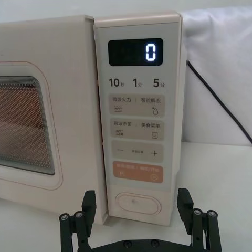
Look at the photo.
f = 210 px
<question>Guess the length of the wide cream button at (140, 206).</question>
<answer>about 0.056 metres</answer>
<question>Estimate the distance from the camera to the wide cream button at (140, 206).</question>
<answer>about 0.255 metres</answer>
